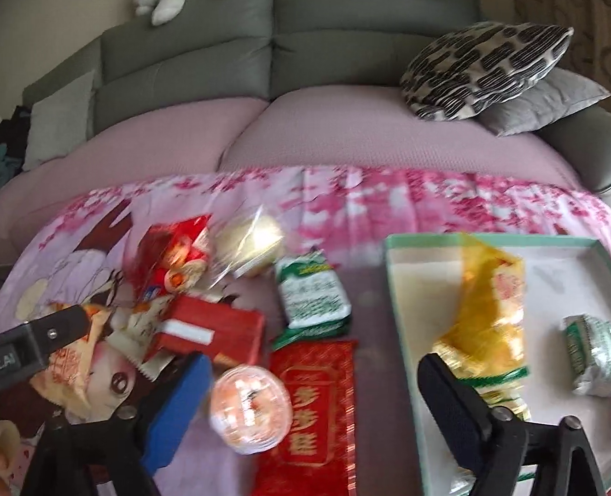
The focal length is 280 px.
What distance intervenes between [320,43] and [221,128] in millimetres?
468

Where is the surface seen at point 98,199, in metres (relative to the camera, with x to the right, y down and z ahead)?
(-0.330, -0.085, 0.361)

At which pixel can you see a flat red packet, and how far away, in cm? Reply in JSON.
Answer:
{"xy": [314, 413], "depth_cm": 13.7}

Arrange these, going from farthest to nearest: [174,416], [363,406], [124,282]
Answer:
[124,282] → [363,406] → [174,416]

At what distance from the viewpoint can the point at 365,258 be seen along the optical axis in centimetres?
23.4

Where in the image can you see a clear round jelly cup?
(248, 406)

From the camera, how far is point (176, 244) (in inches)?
6.78

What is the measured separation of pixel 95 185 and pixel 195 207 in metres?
0.340

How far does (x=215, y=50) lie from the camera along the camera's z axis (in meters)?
0.760

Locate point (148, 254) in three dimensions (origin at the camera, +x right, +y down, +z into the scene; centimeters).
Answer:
(-10.9, 0.2, 17.5)

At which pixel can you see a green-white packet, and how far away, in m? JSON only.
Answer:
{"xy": [311, 293], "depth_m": 0.181}

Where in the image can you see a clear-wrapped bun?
[251,238]

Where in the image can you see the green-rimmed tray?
(404, 333)

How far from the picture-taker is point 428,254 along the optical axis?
21.5 centimetres

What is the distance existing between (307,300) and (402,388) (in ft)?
0.270

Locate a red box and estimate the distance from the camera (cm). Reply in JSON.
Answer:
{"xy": [213, 331], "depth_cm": 16.3}

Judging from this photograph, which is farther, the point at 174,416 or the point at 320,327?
the point at 320,327

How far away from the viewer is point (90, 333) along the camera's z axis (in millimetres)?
172

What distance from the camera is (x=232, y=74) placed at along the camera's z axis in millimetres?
785

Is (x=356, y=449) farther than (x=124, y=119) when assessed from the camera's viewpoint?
No

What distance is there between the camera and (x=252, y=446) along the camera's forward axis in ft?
0.369

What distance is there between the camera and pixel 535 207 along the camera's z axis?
0.935 feet

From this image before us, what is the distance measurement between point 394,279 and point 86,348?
0.830ft
